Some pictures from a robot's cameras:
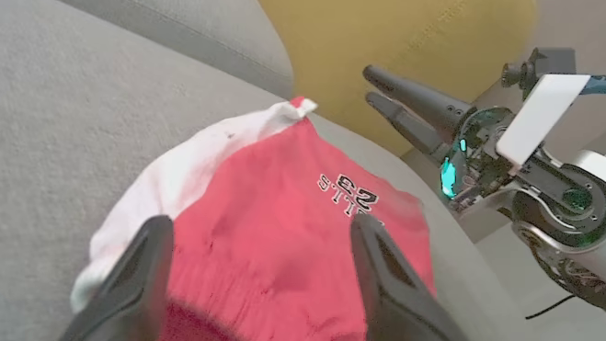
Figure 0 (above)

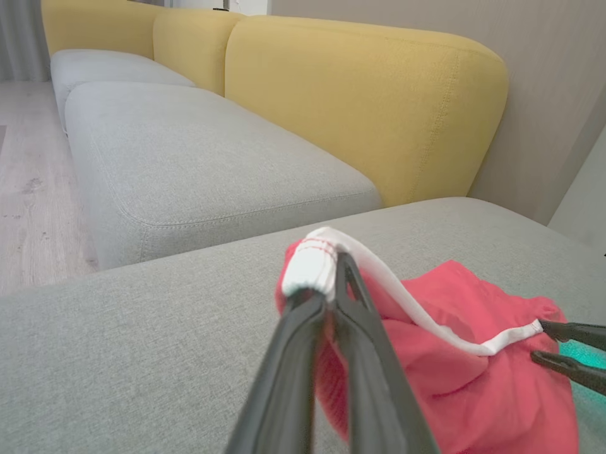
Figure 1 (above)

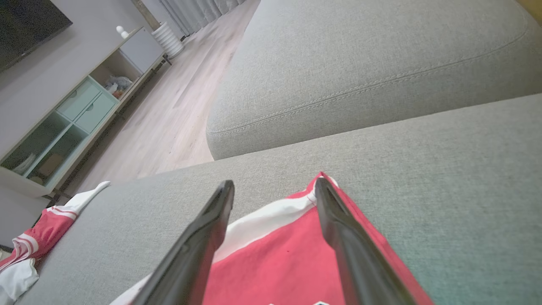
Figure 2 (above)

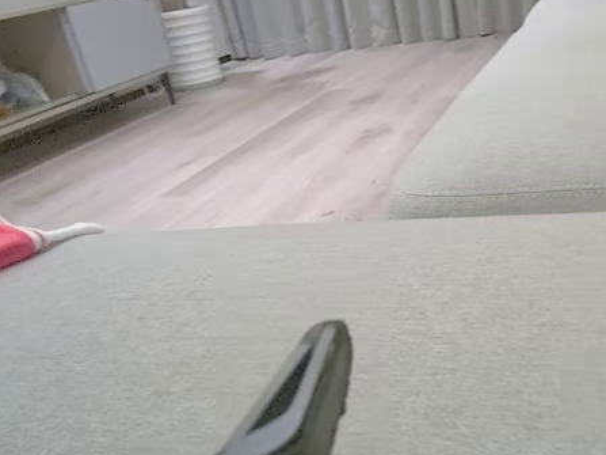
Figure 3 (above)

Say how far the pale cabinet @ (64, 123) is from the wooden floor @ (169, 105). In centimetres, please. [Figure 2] 88.5 centimeters.
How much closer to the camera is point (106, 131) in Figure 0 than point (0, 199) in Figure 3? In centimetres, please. 216.9 centimeters.
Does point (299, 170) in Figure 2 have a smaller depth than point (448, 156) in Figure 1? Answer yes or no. Yes.
